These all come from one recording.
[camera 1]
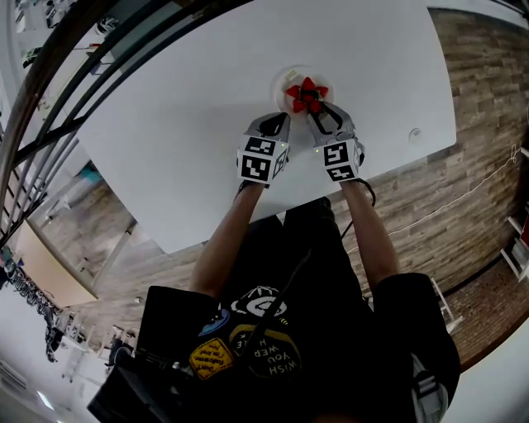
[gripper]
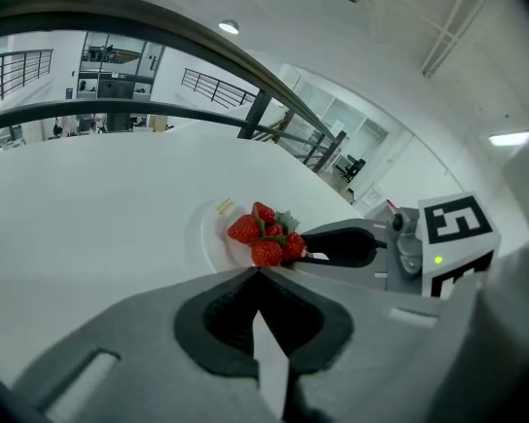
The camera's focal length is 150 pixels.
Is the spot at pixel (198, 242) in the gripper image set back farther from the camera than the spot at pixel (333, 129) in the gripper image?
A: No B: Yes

A

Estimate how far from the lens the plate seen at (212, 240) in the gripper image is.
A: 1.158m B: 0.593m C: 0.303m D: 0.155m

D

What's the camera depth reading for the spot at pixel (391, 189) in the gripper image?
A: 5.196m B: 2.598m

B

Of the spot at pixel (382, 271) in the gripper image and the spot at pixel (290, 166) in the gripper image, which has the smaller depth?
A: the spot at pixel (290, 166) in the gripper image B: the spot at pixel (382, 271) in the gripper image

B

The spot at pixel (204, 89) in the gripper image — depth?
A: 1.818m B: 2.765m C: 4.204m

C

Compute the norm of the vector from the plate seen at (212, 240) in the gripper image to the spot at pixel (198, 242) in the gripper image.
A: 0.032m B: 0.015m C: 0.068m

B

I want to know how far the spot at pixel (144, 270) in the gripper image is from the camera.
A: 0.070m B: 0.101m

B

